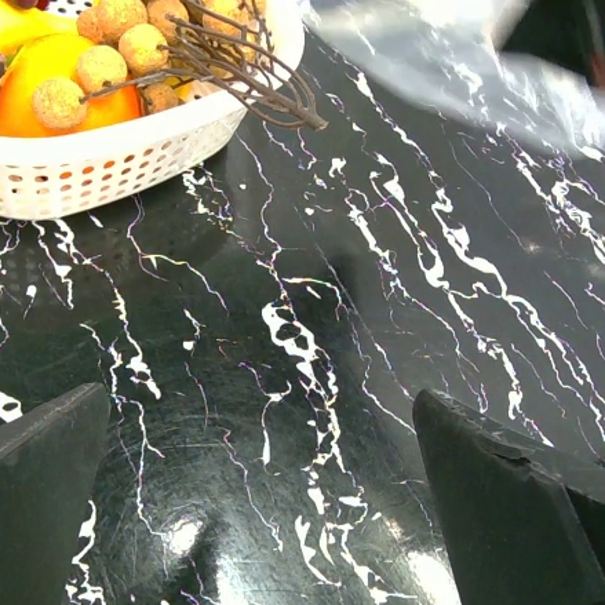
<question>Annotating this image, I draw a line starting at the gripper and ending at the orange at pixel (x=50, y=55). Does it head left or right?</question>
<answer>left</answer>
<question>Someone who gets it wrong says the orange at pixel (x=50, y=55) is on which side of the gripper in the camera view, left or right?</question>
<answer>right</answer>
<question>Does the white basket at pixel (x=13, y=178) appear somewhere other than left of the photo's centre?</question>
<answer>no</answer>
